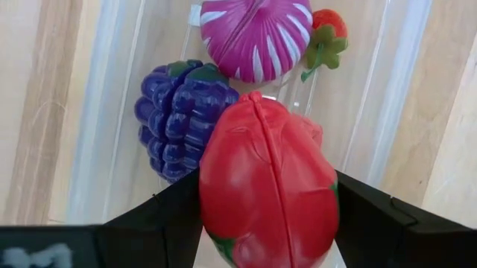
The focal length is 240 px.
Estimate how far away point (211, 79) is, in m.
0.105
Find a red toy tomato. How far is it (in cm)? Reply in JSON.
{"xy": [267, 184], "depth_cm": 7.1}
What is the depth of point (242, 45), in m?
0.104
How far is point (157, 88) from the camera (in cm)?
10.2
